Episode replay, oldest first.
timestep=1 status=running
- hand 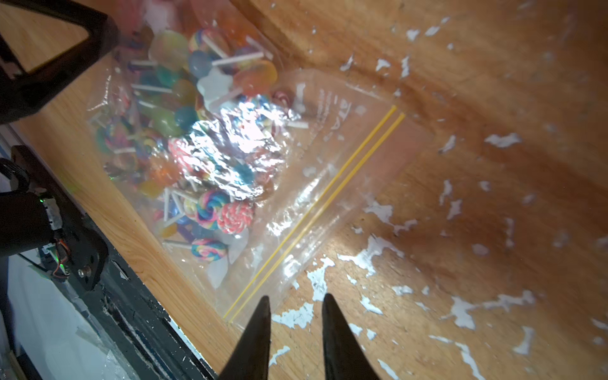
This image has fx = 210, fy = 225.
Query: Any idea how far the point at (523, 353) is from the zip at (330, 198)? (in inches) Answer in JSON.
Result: {"estimate_in": 4.7}
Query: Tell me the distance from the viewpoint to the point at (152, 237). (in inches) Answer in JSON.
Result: {"estimate_in": 8.2}
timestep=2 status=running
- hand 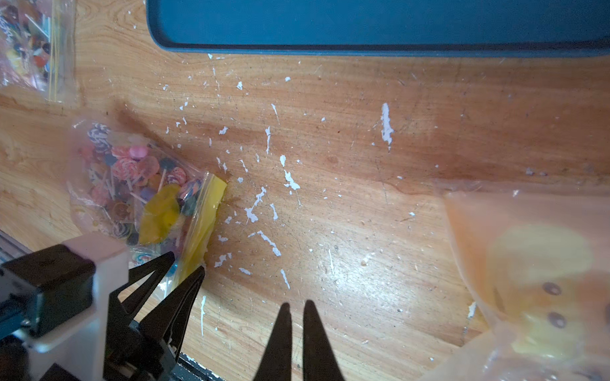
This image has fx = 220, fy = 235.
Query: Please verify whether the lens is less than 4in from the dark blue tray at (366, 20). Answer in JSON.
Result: {"estimate": false}
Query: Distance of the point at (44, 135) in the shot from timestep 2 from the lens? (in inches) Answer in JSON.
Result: {"estimate_in": 13.9}
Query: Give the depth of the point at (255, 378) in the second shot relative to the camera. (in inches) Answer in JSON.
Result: {"estimate_in": 2.4}
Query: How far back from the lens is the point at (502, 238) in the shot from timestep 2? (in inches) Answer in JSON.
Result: {"estimate_in": 6.1}
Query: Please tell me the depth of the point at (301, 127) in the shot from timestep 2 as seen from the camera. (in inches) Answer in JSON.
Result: {"estimate_in": 7.7}
